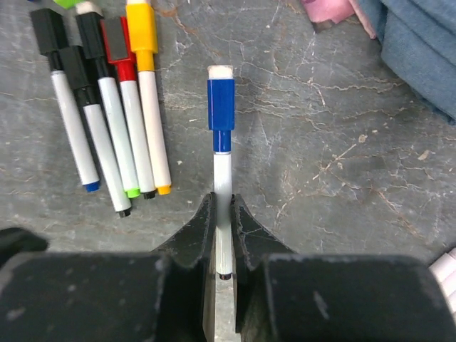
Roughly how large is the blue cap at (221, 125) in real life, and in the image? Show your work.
True size: about 3.3 cm
Opposite edges: (221, 79), (221, 151)
Size in pixels = 151 - 79 = 72 px
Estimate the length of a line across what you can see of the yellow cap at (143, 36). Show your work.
True size: about 1.5 cm
Opposite edges: (129, 38), (156, 35)
Size in pixels = sqrt((156 - 129)^2 + (38 - 35)^2) = 27 px
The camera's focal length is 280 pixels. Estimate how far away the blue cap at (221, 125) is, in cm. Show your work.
Distance = focal length * true size / size in pixels = 280 * 3.3 / 72 = 12.8 cm
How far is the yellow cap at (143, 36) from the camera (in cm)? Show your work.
Distance = focal length * true size / size in pixels = 280 * 1.5 / 27 = 15.6 cm
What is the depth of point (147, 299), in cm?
3.1
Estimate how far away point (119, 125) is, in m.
0.164
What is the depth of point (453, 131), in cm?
15.6
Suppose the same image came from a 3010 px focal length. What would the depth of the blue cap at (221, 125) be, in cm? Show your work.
Distance = focal length * true size / size in pixels = 3010 * 3.3 / 72 = 138.0 cm
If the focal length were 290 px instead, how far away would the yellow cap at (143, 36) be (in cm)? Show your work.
Distance = focal length * true size / size in pixels = 290 * 1.5 / 27 = 16.1 cm
